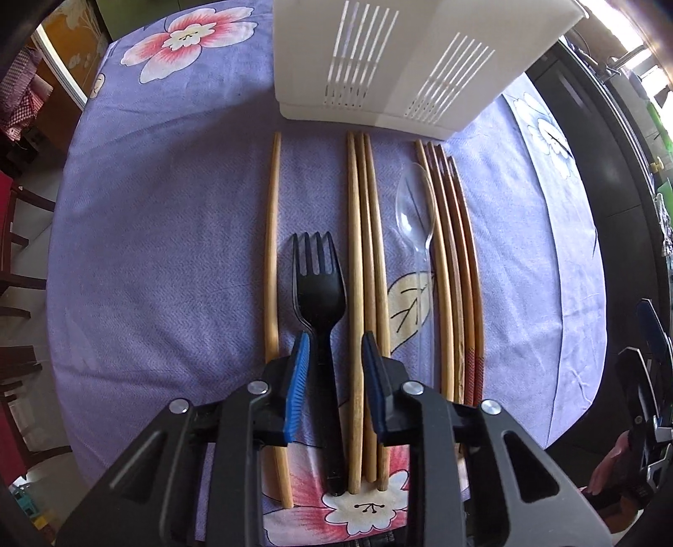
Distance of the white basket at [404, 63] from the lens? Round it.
Approx. 4 inches.
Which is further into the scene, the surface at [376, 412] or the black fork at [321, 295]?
The black fork at [321, 295].
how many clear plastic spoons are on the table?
there is one clear plastic spoon.
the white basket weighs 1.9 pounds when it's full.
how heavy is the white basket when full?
it weighs 1.9 pounds when full.
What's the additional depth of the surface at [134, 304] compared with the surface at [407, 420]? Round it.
Approx. 2 inches.
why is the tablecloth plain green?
it's purple with flowers
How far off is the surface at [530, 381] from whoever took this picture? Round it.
Approx. 6 inches.
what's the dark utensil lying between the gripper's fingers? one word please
fork
